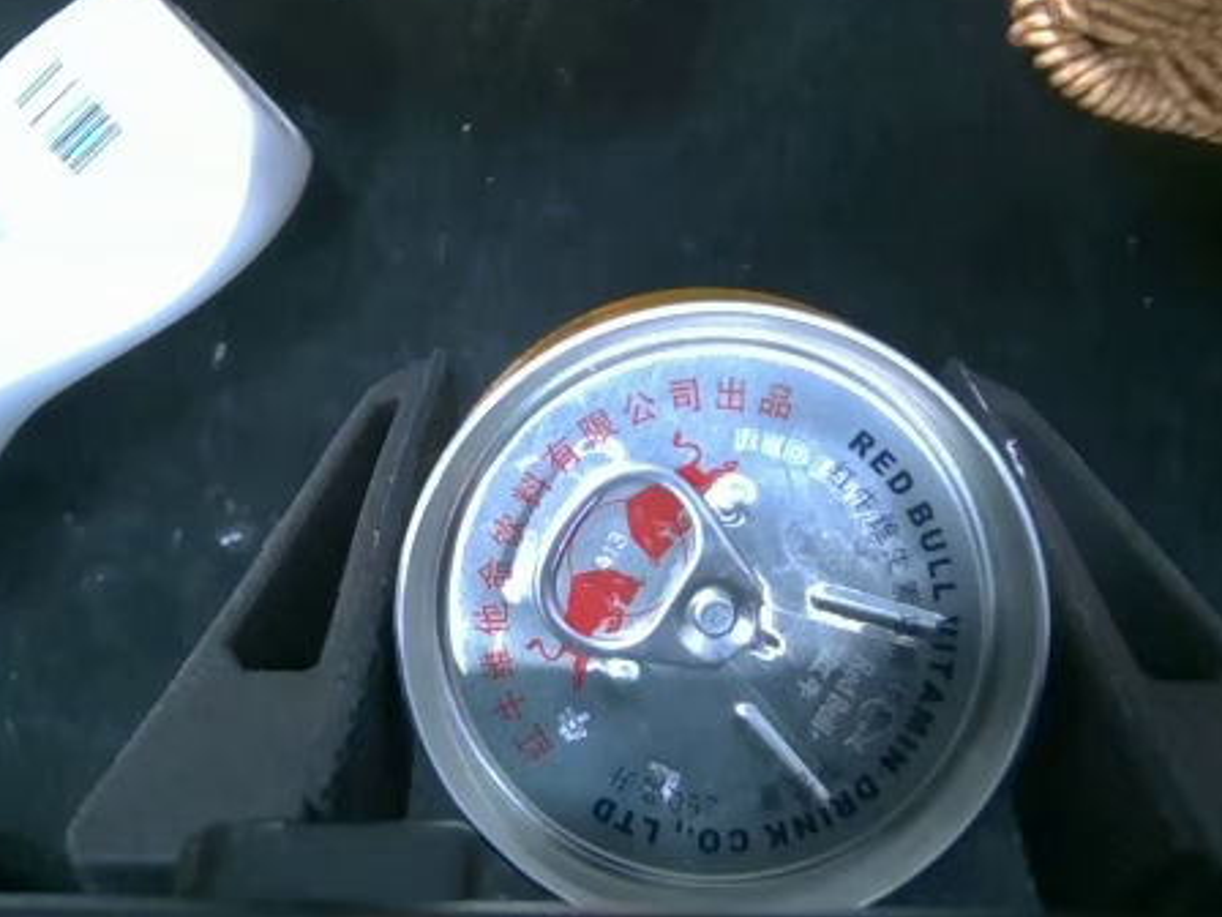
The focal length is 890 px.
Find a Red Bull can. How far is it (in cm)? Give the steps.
Location: (724, 607)
Edge pixels: (396, 603), (1046, 603)
Apparent size = 1046 - 396 = 650 px
True size ≈ 6.6 cm
Distance = focal length · true size / apparent size = 890 · 6.6 / 650 = 9.0 cm
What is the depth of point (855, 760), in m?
0.089
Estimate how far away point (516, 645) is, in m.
0.091
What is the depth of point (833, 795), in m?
0.089
